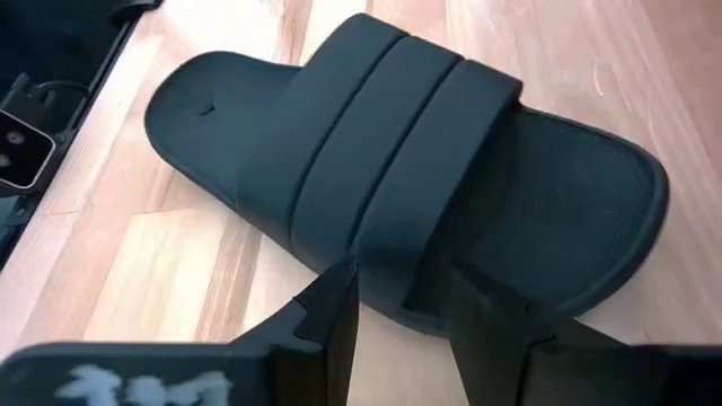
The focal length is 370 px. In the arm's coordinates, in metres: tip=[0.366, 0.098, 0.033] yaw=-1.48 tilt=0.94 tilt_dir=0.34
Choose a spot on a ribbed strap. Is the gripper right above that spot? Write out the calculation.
Ribbed strap: at (394, 169)
Spot straight below the gripper: (397, 268)
Error right in the picture: about 0.002 m
Error up in the picture: about 0.027 m
Picture right, in the arm's axes = (cos(yaw), sin(yaw)) = (cos(-1.48), sin(-1.48)) = (0.091, -0.996)
Picture up, in the arm's axes = (-sin(yaw), cos(yaw)) = (0.996, 0.091)
Move = error right * picture right + error up * picture up = 0.002 * (0.091, -0.996) + 0.027 * (0.996, 0.091) = (0.027, 0.000) m
Target = tip + move = (0.366, 0.098) + (0.027, 0.000) = (0.393, 0.098) m
Length of the move = sqrt(0.027^2 + 0.000^2) = 0.027 m
Lined up (within 0.02 m)? 0.027 >= 0.02, so no
